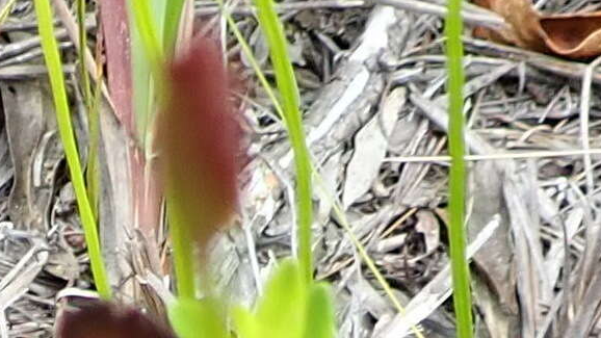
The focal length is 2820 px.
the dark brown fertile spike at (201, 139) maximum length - 2 centimetres
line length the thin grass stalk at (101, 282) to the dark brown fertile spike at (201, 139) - 18 centimetres
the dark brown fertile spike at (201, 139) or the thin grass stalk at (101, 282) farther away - the thin grass stalk
